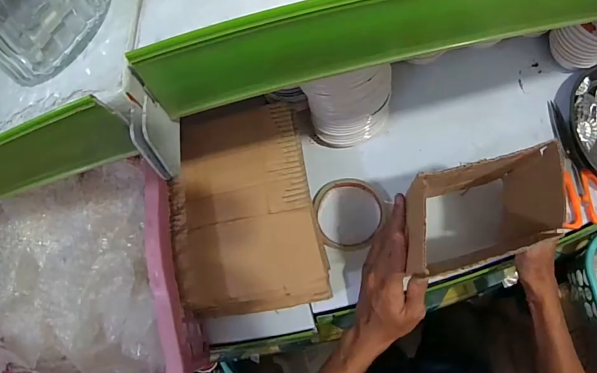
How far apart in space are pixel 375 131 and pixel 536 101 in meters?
0.238

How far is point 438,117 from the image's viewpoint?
49.6 cm

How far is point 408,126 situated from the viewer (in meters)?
0.498

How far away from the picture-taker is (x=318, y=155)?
507mm

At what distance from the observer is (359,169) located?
0.492 m

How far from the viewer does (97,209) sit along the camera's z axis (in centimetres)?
44.1

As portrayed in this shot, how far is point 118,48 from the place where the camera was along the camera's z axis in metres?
0.152

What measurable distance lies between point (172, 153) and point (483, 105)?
1.468ft

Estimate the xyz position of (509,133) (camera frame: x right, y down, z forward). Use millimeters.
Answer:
(279, -65, 461)

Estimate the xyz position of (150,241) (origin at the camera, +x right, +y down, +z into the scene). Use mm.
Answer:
(-143, 56, 355)

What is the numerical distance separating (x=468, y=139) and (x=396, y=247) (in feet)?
0.749

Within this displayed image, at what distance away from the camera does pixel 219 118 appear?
47.3 cm

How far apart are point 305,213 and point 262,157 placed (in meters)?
0.081

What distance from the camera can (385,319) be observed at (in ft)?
1.230

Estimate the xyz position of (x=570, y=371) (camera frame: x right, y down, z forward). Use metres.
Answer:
(0.293, 0.240, 0.340)

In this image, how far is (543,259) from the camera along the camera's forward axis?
0.348 metres
